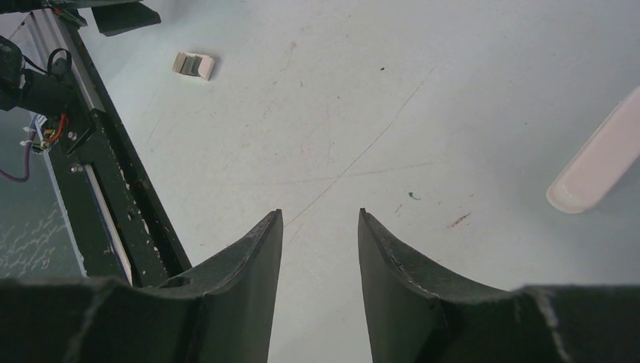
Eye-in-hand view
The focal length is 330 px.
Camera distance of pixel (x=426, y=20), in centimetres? 34.5
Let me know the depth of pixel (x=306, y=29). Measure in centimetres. 40.3
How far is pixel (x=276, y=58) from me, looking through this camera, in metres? 0.410
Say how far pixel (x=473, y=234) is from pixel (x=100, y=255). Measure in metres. 0.473
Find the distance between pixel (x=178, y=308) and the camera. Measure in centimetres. 4.2
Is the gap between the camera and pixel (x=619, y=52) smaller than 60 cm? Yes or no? yes
